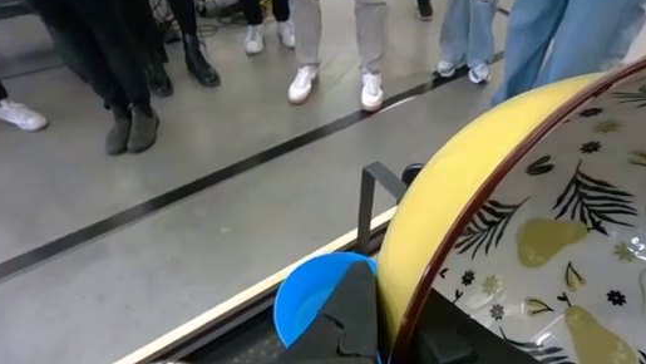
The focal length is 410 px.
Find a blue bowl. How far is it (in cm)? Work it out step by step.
Position in the image: (309, 285)
Endpoints: (274, 322), (354, 253)
Size in the image = √((354 - 274)² + (322 - 253)²) = 106 px
Physical size ≈ 10.5 cm
Distance from the camera = focal length × physical size / size in the image = 410 × 10.5 / 106 = 40.6 cm
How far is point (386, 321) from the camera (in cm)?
8.0
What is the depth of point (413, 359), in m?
0.075
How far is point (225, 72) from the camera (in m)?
2.306
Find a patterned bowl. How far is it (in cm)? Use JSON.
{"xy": [587, 256], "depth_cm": 14.2}
